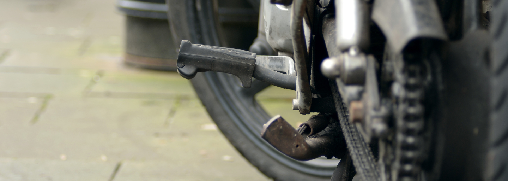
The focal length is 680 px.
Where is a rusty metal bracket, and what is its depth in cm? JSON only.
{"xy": [307, 141], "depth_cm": 86.2}
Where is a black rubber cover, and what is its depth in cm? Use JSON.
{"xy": [215, 61], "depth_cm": 90.5}
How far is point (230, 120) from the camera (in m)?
1.18
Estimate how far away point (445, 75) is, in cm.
65.7
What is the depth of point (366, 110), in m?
0.67
